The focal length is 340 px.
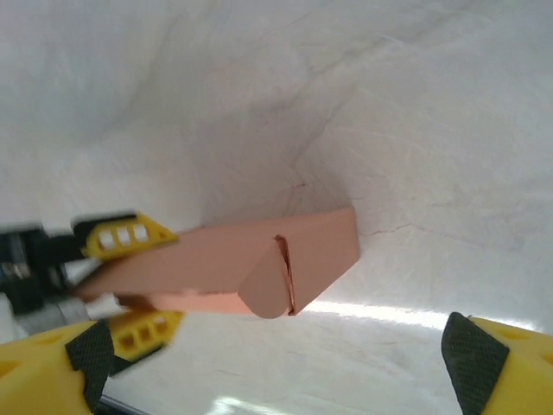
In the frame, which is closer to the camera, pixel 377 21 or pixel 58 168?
pixel 377 21

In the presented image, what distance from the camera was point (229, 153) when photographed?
11.58 inches

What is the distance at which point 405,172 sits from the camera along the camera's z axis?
0.224m

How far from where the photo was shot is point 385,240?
0.239 meters

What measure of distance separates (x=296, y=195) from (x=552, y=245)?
0.163 meters

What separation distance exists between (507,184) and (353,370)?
17.8 centimetres

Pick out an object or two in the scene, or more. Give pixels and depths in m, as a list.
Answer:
- box (217,259): 0.171 m

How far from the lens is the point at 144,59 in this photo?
0.325m

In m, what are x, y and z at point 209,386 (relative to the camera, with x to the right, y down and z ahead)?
(-0.068, 0.193, 0.366)

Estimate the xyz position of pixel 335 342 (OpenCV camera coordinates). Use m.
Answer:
(0.051, 0.109, 0.276)

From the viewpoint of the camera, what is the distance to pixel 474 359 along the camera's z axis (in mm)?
79

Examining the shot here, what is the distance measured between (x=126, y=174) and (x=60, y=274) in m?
0.193

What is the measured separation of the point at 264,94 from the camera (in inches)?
10.49

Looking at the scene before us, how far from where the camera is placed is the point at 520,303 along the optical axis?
0.205 metres

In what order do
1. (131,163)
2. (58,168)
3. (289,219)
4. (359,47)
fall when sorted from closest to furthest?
(359,47)
(289,219)
(131,163)
(58,168)

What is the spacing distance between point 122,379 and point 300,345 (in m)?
0.300

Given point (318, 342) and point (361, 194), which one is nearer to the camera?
point (361, 194)

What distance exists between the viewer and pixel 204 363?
36.2 cm
